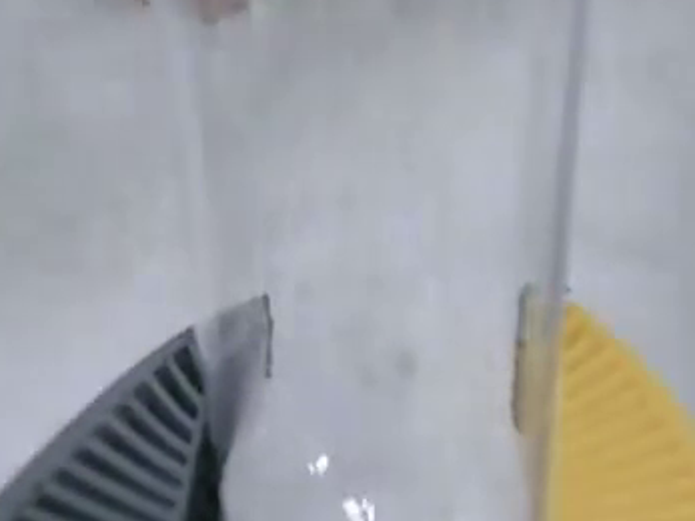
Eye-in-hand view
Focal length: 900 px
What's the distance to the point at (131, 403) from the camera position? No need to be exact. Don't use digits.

Thirteen centimetres.

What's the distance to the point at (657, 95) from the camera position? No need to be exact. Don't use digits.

Twenty-three centimetres.

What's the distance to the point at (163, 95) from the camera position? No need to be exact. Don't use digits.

Twenty-three centimetres.

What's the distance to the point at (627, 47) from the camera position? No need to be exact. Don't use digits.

Twenty-three centimetres.

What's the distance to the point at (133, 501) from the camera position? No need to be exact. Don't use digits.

Twelve centimetres.

